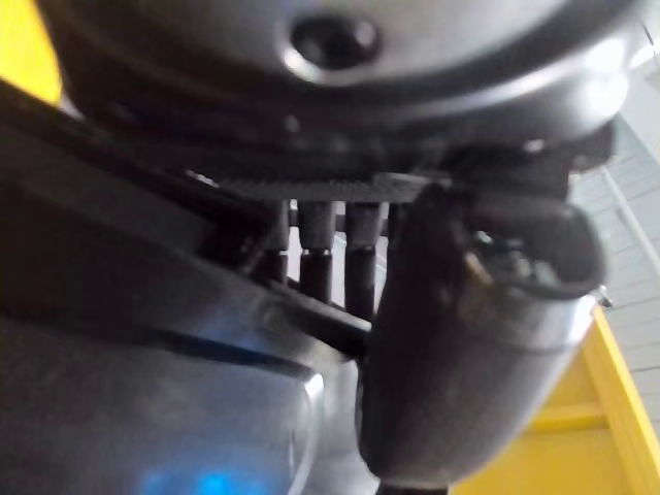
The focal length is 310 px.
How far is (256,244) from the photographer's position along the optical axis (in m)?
0.074

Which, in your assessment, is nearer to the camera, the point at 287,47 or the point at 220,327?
the point at 287,47

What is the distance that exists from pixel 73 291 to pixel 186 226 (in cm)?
2.2

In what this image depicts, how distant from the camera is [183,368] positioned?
2.68 inches

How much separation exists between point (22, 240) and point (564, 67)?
0.082 m

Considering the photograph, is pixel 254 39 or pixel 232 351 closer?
pixel 254 39

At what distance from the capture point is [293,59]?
0.141 ft

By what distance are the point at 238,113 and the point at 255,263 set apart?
37mm

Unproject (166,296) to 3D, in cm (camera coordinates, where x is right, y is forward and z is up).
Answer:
(-3.4, 6.0, -0.6)

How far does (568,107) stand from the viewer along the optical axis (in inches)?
1.80

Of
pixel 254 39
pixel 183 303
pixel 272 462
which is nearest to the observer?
pixel 254 39

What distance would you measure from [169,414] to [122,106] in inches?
2.41

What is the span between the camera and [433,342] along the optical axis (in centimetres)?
5.3

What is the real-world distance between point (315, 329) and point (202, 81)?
6.1 cm

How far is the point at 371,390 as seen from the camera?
0.231 feet

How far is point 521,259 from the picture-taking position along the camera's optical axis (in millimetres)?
46

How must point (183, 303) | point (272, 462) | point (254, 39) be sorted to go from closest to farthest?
point (254, 39) < point (183, 303) < point (272, 462)

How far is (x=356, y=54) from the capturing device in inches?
1.70

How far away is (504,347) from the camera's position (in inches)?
1.90

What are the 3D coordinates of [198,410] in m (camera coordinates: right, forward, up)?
(-0.034, 0.072, -0.034)

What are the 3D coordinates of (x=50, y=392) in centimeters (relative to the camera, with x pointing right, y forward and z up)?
(-5.0, 5.2, -2.2)

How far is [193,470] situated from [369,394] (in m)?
0.045
